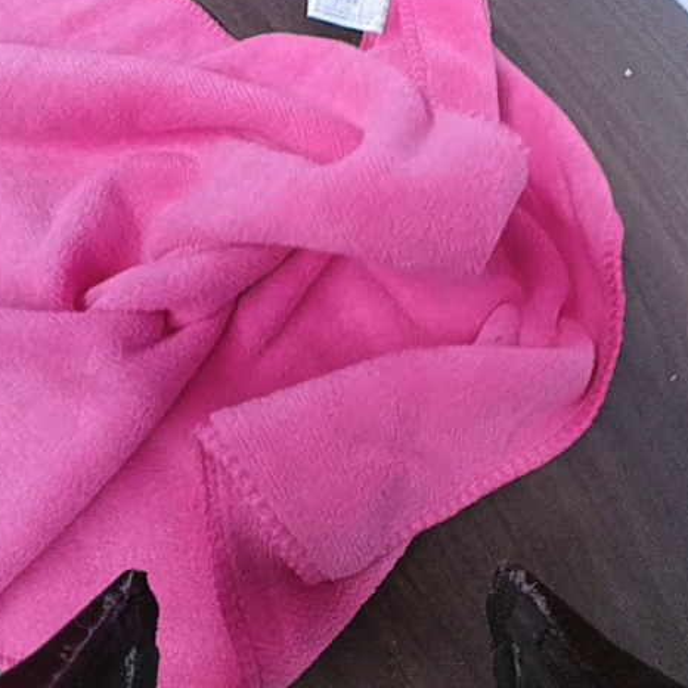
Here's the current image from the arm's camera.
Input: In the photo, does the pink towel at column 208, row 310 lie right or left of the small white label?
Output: left
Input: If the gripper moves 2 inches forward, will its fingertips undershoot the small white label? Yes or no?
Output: Yes
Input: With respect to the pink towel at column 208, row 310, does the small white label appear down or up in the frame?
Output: up
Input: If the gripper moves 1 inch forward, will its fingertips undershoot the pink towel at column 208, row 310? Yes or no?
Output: Yes
